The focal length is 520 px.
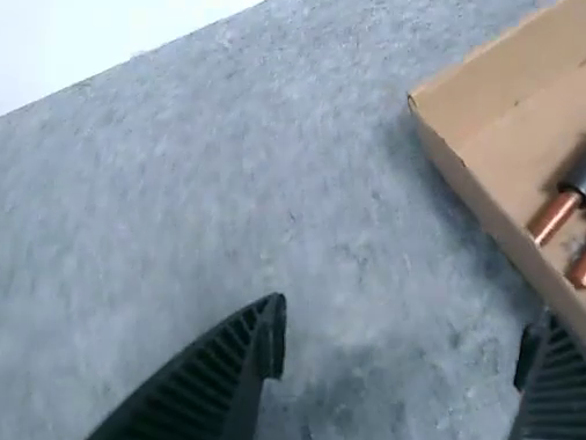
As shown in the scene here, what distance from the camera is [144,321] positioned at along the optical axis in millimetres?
300

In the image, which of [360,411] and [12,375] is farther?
[12,375]

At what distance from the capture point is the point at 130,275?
32.3cm

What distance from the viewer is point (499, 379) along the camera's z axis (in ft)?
0.676

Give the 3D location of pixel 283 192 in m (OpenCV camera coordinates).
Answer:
(-0.006, -0.016, 0.304)

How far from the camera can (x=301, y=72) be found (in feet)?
1.146

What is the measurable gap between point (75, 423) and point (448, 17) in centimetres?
31.5

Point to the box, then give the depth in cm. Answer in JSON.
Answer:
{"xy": [547, 73], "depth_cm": 25.2}

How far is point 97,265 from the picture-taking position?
1.113 feet

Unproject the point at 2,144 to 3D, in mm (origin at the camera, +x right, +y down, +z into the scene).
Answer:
(-245, -65, 461)

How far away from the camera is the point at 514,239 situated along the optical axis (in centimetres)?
19.7

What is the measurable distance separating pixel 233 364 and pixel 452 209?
17.5 centimetres

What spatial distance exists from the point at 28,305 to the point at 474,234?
27.9 cm

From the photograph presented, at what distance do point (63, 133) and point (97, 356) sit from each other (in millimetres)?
208

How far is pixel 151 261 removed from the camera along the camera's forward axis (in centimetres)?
32.1

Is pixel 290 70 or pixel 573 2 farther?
pixel 290 70

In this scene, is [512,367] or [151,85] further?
[151,85]

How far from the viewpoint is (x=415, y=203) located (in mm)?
263
